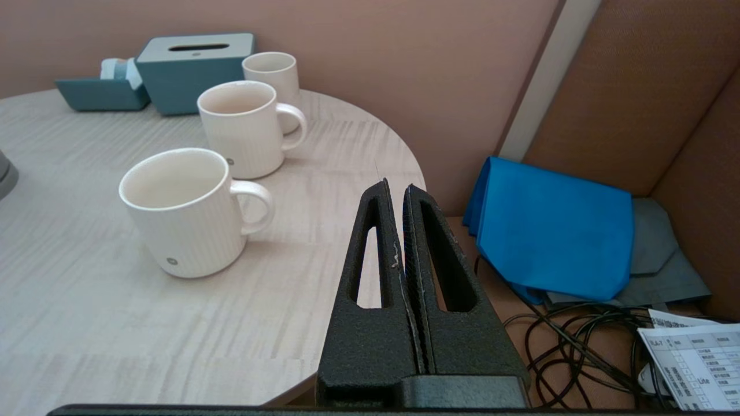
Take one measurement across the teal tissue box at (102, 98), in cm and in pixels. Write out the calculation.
Actual size ≈ 5.2 cm
Edge pixels: (102, 79), (102, 110)
Size in pixels = 110 − 79 = 31 px
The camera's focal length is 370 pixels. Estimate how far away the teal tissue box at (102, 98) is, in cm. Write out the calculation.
Depth = focal length × actual size ÷ size in pixels = 370 × 5.2 ÷ 31 = 62.1 cm
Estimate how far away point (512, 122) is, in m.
0.760
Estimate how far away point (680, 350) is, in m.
0.536
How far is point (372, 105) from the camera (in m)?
0.757
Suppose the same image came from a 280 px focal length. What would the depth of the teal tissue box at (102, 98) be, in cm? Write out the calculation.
Depth = focal length × actual size ÷ size in pixels = 280 × 5.2 ÷ 31 = 47.0 cm
